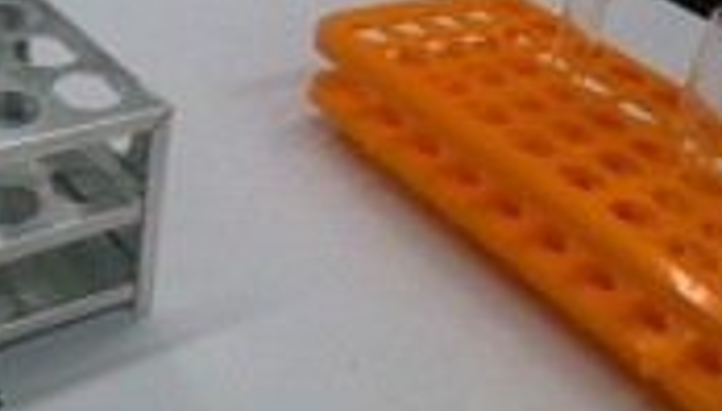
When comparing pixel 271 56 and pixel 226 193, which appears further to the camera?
pixel 271 56

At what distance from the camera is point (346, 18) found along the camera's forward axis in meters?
0.378

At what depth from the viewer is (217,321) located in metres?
0.286

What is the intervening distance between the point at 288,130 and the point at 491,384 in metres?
0.152

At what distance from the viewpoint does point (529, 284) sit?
1.097ft

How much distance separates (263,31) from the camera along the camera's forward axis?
0.463 metres

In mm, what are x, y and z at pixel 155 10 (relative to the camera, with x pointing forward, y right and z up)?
(455, -104, 99)

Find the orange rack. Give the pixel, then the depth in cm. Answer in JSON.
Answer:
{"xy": [636, 226], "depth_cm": 30.4}

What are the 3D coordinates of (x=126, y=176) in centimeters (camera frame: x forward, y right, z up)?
(25.9, -6.8, 0.8)

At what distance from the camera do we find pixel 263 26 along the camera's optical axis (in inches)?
18.35

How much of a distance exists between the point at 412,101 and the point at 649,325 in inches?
4.56

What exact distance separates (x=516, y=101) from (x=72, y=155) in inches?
6.90

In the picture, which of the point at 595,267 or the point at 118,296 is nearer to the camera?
the point at 118,296

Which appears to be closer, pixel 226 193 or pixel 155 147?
pixel 155 147

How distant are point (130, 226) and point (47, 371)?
1.88 inches

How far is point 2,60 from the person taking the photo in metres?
0.242

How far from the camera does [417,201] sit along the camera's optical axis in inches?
14.32

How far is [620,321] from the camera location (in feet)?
0.968
